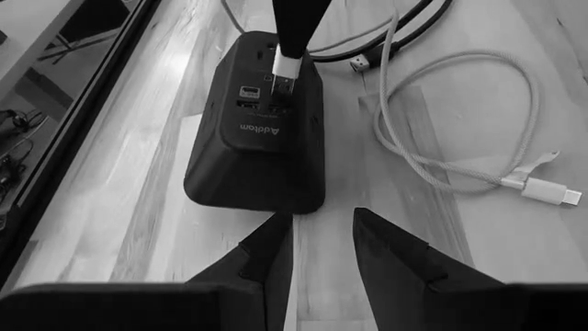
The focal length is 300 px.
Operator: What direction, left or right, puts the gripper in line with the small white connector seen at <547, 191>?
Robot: Right.
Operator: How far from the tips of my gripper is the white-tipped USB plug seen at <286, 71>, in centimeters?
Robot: 9.3 centimeters.
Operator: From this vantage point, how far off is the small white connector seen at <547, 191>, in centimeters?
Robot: 15.2 centimeters.
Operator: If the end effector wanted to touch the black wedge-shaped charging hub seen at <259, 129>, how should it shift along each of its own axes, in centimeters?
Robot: 3.0 centimeters left / 2.0 centimeters up / 6.2 centimeters forward.
